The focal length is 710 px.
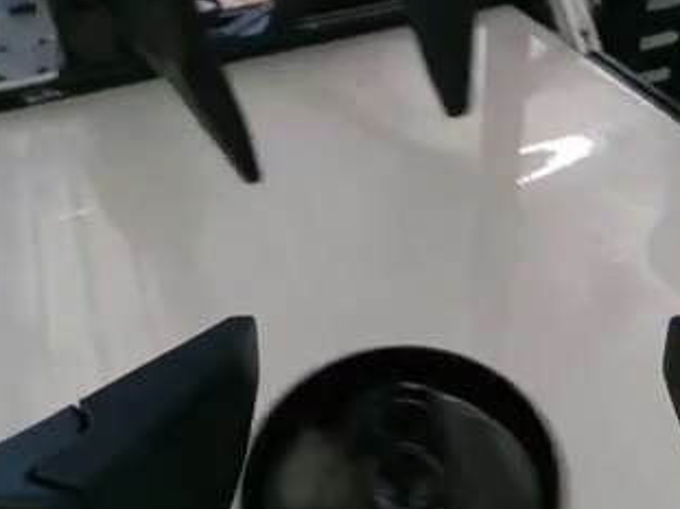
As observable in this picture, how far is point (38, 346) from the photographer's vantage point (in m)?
0.36

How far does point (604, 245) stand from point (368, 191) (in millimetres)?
145

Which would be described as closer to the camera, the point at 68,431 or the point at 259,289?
the point at 68,431

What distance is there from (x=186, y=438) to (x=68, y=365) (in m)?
0.30

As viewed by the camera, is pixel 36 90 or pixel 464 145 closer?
pixel 464 145

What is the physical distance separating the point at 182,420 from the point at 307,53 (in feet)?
1.77

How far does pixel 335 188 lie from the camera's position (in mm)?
445

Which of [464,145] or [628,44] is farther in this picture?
[628,44]

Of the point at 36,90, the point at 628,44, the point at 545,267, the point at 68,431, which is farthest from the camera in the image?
the point at 628,44

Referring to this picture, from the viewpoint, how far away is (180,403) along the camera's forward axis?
0.261ft

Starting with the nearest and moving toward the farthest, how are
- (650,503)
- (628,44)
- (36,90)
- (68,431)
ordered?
1. (68,431)
2. (650,503)
3. (36,90)
4. (628,44)

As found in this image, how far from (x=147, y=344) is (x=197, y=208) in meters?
0.11

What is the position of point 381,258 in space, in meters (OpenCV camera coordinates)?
(0.024, 0.002, 0.393)

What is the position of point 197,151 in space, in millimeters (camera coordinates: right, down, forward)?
(-95, -70, 486)

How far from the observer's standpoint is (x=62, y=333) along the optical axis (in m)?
0.37

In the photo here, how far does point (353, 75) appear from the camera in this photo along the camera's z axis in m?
0.56

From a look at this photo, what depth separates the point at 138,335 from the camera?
365 mm

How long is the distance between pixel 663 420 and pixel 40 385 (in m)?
0.29

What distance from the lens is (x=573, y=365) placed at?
32.9cm

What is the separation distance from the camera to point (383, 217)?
0.42 meters

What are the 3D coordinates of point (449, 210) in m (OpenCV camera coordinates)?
(0.066, -0.026, 0.421)

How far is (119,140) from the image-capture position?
1.650ft

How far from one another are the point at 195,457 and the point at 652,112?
0.49 m
